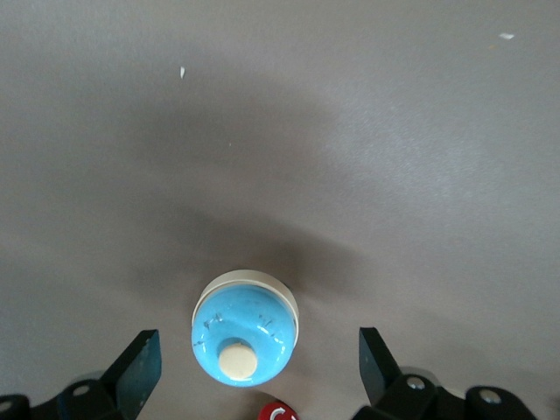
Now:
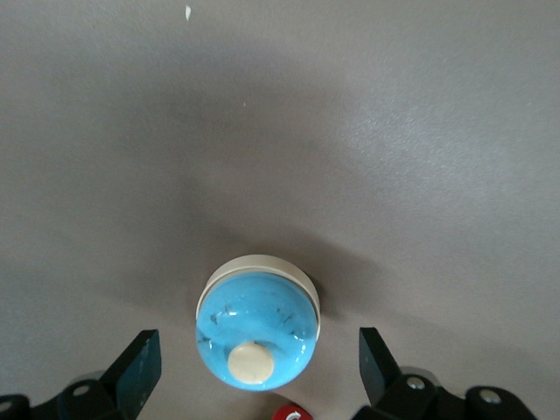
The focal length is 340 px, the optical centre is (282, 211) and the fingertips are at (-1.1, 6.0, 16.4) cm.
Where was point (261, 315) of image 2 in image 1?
[246, 320]
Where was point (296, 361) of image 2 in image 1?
[276, 360]
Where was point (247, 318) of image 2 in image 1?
[234, 323]
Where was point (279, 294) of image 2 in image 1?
[261, 303]
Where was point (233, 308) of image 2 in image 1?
[222, 315]
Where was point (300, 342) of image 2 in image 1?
[280, 344]
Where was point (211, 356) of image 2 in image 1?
[205, 358]
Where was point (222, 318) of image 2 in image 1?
[214, 324]
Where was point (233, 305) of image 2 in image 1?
[222, 313]
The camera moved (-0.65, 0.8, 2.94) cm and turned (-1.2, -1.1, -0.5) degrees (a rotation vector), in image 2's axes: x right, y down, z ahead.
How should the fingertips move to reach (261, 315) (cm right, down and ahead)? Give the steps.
Same point in image 1: (246, 320)
Lens distortion: small
Corrected for the turn = (246, 320) rotated by (1.2, 1.1, 0.5) degrees = (252, 312)
Parallax in x = 252 - 261 = -9 px, too small to triangulate
Estimated depth: about 14.6 cm
Right of the camera = (x - centre x) * depth / focal length = (261 - 282) * 14.6 / 340 = -0.9 cm
Down from the camera = (y - centre y) * depth / focal length = (315 - 211) * 14.6 / 340 = 4.5 cm
Offset = (right, down, depth) - fingertips = (-0.9, 4.5, 14.6) - (-1.1, 6.0, 16.4) = (0.2, -1.5, -1.8) cm
Between the fingers? maybe
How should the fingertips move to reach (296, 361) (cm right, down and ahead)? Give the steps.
Same point in image 1: (276, 360)
Lens distortion: small
Corrected for the turn = (276, 360) rotated by (1.2, 1.1, 0.5) degrees = (281, 352)
Parallax in x = 281 - 296 = -15 px
Pixels from centre = 281 - 282 = -1 px
Depth = (focal length * move right - pixels from centre * move ahead) / parallax = (340 * (-0.65) - (-1) * 2.94) / (-15) = (-221 - (-2.94)) / (-15) = -218.06 / (-15) = 14.5 cm
Right of the camera = (x - centre x) * depth / focal length = (296 - 282) * 14.5 / 340 = 0.6 cm
Down from the camera = (y - centre y) * depth / focal length = (361 - 211) * 14.5 / 340 = 6.4 cm
Offset = (right, down, depth) - fingertips = (0.6, 6.4, 14.5) - (-1.1, 6.0, 16.4) = (1.7, 0.4, -1.9) cm
Between the fingers? yes
